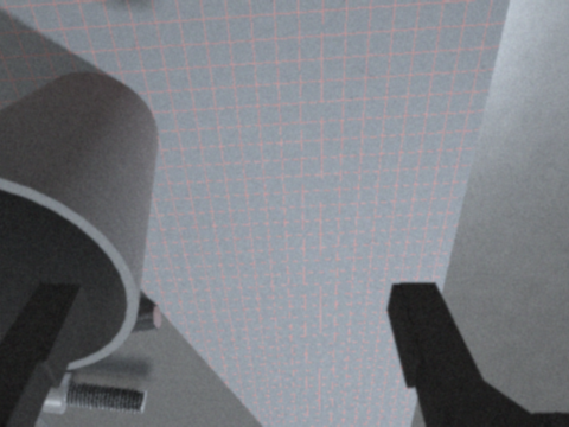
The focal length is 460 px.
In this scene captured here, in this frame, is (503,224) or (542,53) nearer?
(542,53)

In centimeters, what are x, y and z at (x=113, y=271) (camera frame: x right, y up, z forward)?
(-6.2, -2.1, 16.4)

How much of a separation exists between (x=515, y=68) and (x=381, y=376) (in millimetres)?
806

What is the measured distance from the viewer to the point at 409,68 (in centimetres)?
18.9

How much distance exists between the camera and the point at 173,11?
0.171 metres

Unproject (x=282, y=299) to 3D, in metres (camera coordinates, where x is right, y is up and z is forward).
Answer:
(-0.001, -0.050, 0.267)

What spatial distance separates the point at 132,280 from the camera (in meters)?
0.122

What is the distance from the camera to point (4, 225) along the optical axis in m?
0.168

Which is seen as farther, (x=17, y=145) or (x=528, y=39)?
(x=528, y=39)

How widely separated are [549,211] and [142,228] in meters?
1.194

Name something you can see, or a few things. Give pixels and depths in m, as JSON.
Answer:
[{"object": "cup", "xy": [18, 242], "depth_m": 0.170}, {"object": "bolt", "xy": [93, 396], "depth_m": 0.292}]

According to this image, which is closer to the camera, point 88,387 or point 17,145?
point 17,145

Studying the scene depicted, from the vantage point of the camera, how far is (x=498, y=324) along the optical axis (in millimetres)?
1368

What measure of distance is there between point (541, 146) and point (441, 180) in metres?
0.936

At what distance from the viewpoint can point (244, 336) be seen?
286 millimetres

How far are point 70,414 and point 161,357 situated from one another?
10.1 centimetres

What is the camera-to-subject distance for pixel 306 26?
0.177m

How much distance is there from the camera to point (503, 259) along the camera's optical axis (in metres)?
1.211
